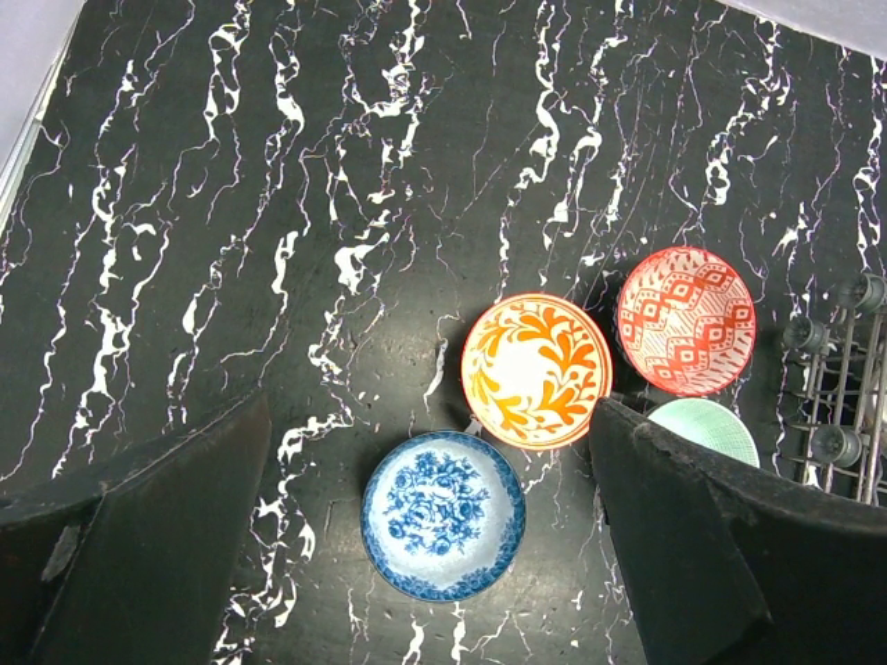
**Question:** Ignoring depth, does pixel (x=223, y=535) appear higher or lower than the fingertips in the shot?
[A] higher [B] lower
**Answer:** [B]

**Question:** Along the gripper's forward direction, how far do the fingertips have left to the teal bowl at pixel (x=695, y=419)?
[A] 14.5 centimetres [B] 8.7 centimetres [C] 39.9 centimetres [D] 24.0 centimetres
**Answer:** [A]

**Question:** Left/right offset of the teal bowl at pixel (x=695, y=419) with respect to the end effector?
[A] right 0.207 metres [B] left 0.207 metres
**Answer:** [A]

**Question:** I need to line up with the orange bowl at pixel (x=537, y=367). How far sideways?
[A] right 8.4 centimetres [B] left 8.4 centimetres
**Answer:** [A]

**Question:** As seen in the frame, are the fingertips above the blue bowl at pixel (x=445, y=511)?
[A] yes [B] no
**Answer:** [A]

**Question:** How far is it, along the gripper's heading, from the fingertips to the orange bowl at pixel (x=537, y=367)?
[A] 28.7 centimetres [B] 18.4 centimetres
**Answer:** [B]

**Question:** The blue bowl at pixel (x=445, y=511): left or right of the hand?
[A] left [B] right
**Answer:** [B]

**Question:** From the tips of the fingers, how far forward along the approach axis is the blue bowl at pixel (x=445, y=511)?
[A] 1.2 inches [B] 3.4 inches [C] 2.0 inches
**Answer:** [B]

